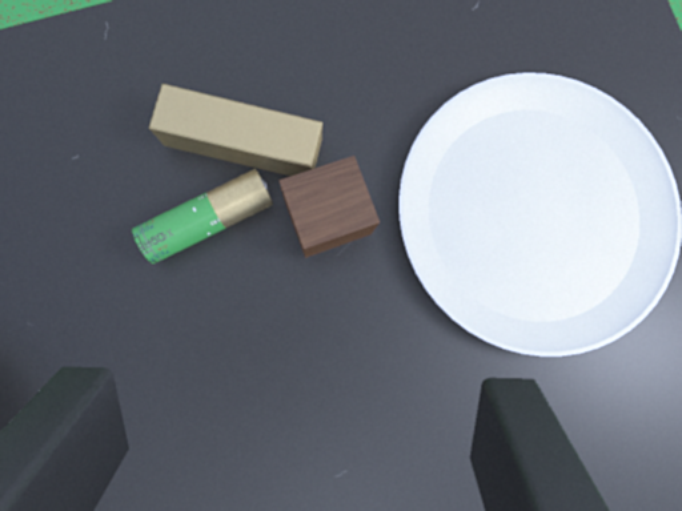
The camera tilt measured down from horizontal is 82 degrees.
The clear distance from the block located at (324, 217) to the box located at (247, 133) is 0.4 cm.
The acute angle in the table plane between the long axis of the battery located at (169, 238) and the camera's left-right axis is 28 degrees.
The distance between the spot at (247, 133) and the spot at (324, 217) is 6.0 cm.
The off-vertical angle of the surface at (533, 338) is 62 degrees.
